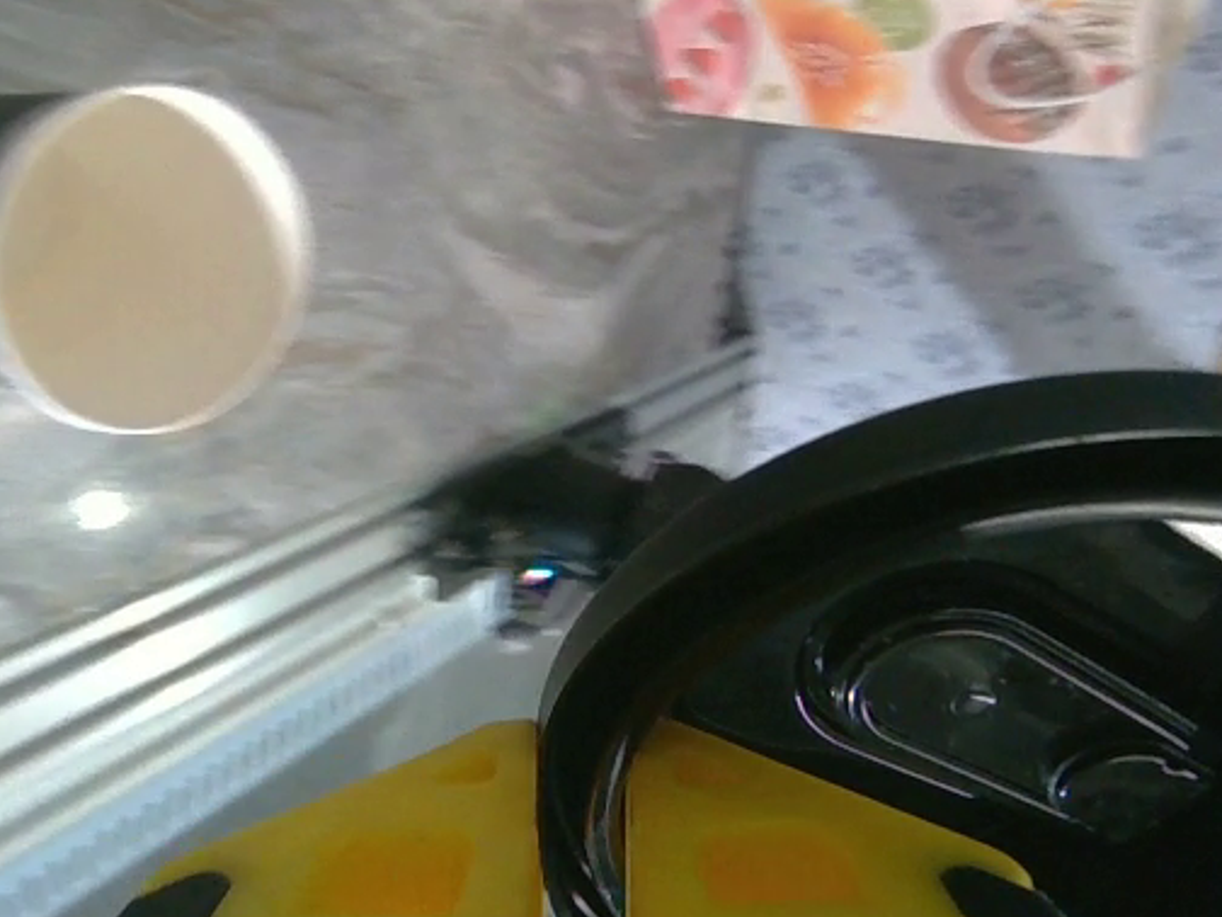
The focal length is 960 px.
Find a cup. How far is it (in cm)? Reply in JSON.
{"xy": [139, 258], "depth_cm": 24.0}
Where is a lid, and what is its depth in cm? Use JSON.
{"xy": [941, 658], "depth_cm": 9.8}
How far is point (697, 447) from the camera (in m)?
0.802
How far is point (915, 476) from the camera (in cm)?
6.7
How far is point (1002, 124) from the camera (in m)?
0.479
